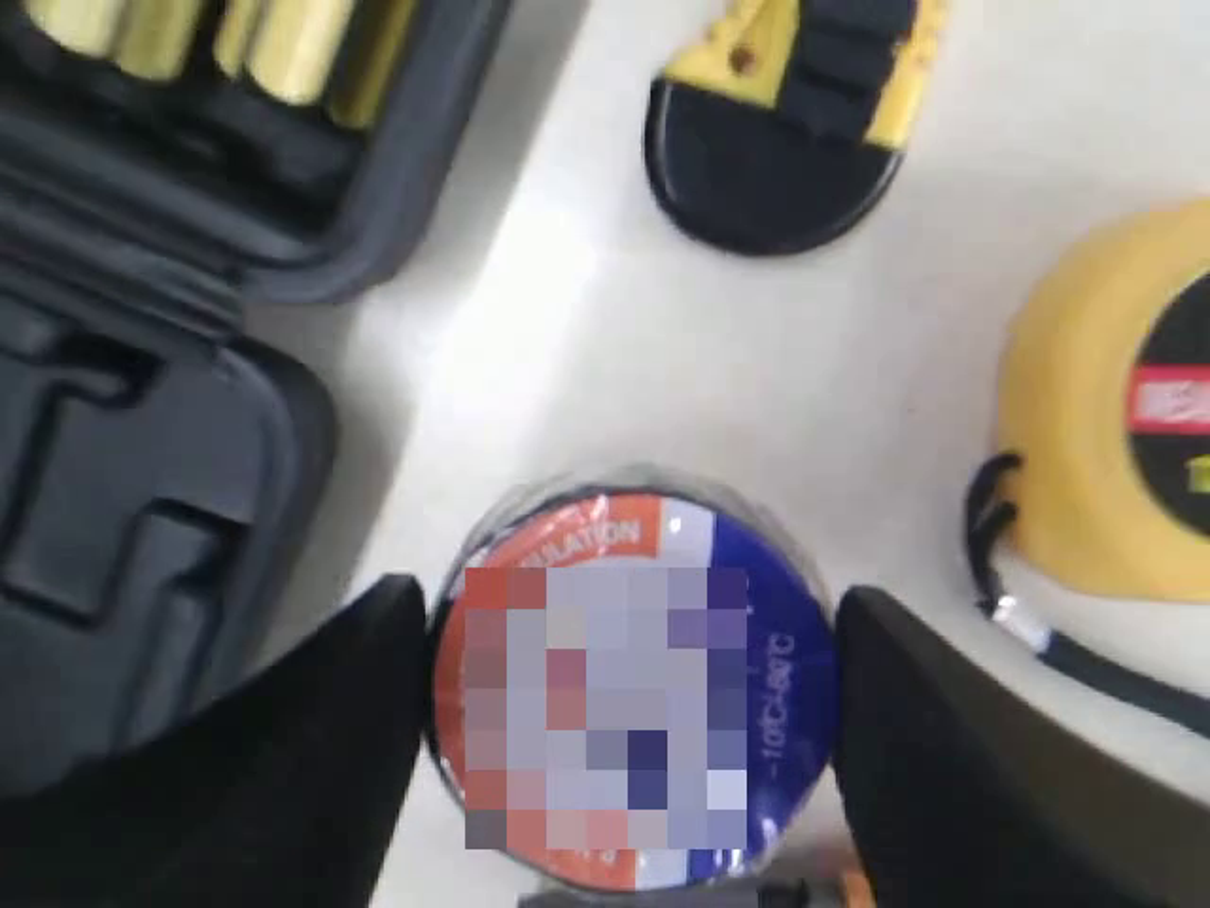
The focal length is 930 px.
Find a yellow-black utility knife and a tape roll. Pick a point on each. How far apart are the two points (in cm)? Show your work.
Yellow-black utility knife: at (779, 122), depth ≈ 13.3 cm
Tape roll: at (639, 681), depth ≈ 11.5 cm
Gap across the image ≈ 7.7 cm
Depth gap = 13.3 − 11.5 = 1.8 cm
Total distance = √(gap across the image² + depth gap²) = √(7.7² + 1.8²) = 7.9 cm
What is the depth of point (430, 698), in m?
0.117
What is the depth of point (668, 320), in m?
0.147
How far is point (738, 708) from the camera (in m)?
0.115
